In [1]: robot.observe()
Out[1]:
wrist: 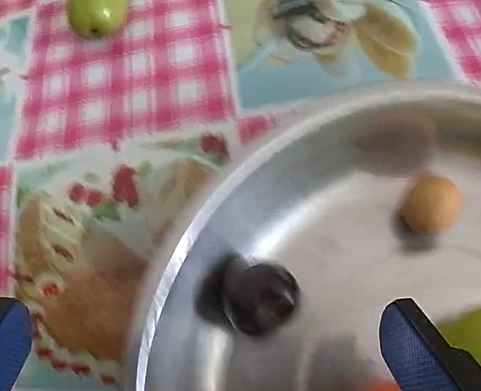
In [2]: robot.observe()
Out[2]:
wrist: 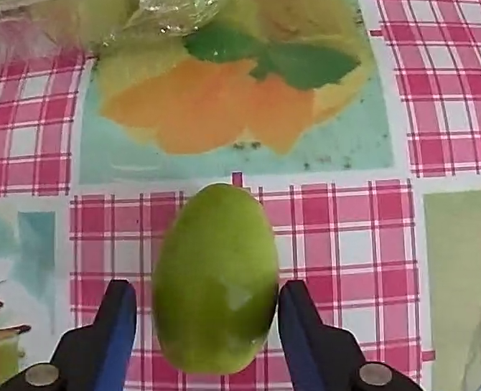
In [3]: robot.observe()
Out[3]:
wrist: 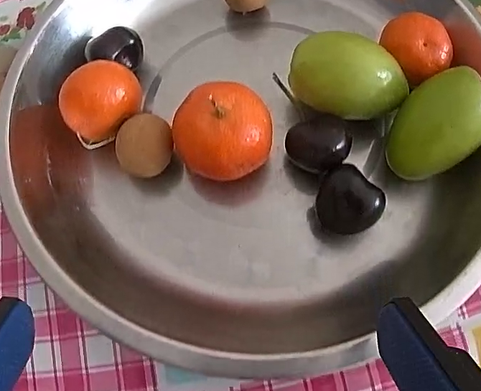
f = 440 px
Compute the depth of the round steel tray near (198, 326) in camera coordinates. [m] 0.151 metres
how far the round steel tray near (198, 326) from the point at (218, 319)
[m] 0.010 metres
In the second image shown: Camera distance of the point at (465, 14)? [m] 0.165 metres
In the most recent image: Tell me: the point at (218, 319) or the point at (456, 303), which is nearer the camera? the point at (456, 303)
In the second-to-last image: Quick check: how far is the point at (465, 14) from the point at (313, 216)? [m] 0.115 metres
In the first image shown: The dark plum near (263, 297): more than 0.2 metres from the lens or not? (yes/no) no
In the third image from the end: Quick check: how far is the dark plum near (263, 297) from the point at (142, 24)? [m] 0.176 metres
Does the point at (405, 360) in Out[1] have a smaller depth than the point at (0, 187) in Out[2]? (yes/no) yes
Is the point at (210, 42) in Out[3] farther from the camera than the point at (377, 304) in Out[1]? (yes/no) yes
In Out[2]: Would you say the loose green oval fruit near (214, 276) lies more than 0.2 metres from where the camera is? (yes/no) no
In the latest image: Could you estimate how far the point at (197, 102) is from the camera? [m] 0.167 metres
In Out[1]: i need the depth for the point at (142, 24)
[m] 0.243 metres
